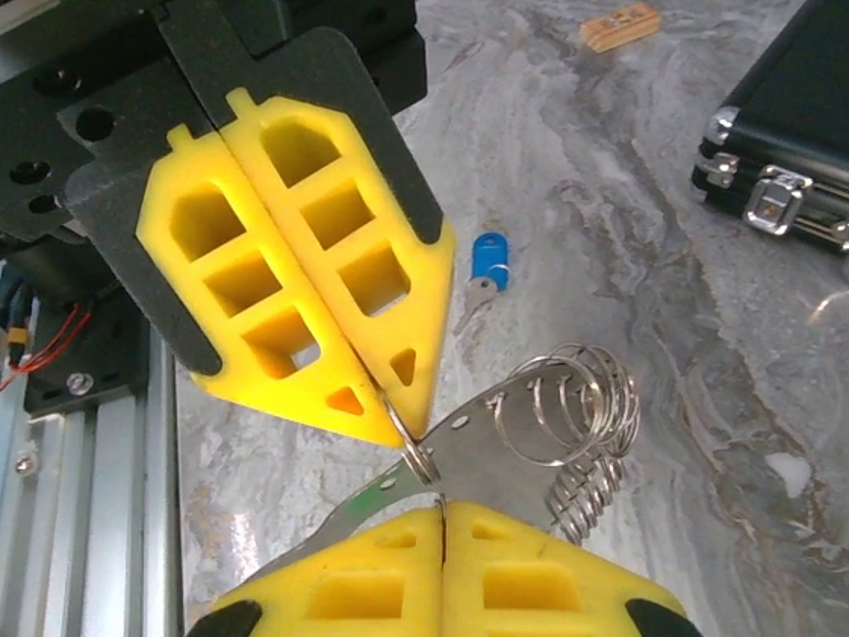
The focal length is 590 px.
Q: Teleop check: in the wrist view, should I jog up or down to line up with the black case seen at (x=843, y=85), and how far (centimetres)?
A: Up by 4.7 cm
Q: Where does the black case seen at (x=843, y=85) sit, left or right, with respect to the gripper?
A: Right
